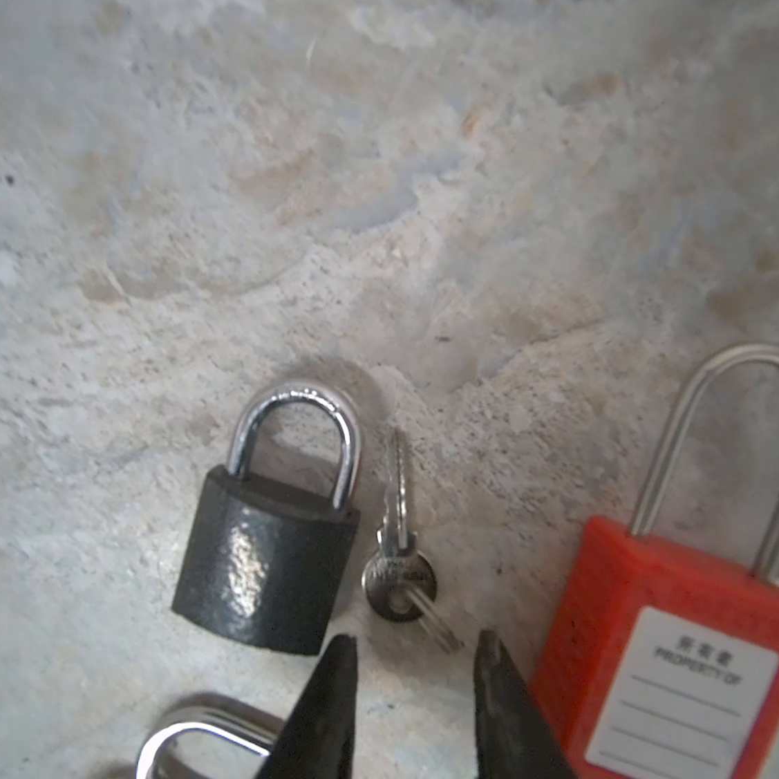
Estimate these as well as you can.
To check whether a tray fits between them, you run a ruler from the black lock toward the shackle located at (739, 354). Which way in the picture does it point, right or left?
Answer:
right
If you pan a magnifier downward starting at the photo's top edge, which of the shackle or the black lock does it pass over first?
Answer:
the shackle
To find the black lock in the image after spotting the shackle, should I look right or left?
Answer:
left
